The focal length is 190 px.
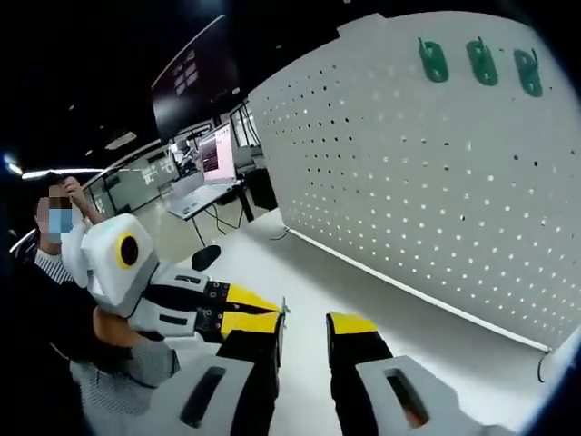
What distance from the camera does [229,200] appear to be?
355.0 cm

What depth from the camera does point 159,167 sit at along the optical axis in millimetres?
4320

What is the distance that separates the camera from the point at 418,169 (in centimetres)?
17.9

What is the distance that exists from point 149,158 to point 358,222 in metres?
6.262

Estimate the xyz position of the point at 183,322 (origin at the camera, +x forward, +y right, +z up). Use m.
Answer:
(0.112, -0.091, -0.077)

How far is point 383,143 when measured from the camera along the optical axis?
199 mm

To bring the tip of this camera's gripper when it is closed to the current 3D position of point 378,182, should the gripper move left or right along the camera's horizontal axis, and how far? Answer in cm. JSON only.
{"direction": "right", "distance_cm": 8.8}

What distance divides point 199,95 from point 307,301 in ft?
2.369

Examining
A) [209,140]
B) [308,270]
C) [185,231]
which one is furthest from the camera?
[185,231]

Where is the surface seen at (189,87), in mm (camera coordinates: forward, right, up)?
(495, -425, 510)

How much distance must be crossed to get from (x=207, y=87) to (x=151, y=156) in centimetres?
571.8

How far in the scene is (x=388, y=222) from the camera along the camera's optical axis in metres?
0.250

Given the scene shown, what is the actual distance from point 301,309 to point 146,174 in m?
6.185

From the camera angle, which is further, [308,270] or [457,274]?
[308,270]

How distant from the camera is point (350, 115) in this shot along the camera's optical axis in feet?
0.702

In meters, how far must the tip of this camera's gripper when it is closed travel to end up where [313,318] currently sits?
0.174

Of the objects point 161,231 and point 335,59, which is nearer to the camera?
point 335,59

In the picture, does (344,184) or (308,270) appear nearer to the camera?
(344,184)

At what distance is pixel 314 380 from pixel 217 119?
35.85 inches

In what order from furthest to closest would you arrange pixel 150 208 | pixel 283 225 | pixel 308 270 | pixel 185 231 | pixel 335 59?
pixel 150 208, pixel 185 231, pixel 283 225, pixel 308 270, pixel 335 59

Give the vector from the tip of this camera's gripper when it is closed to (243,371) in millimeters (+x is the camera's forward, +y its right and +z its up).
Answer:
(-79, -31, 5)

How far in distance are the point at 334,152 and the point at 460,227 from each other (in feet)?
0.660

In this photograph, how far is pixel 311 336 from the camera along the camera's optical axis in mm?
245

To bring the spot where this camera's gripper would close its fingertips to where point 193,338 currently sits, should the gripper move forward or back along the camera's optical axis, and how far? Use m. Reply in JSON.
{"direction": "back", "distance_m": 0.020}

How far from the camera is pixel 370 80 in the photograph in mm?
163

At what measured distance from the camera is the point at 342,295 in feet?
0.987

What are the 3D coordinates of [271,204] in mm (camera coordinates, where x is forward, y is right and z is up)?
(2720, -430, 256)
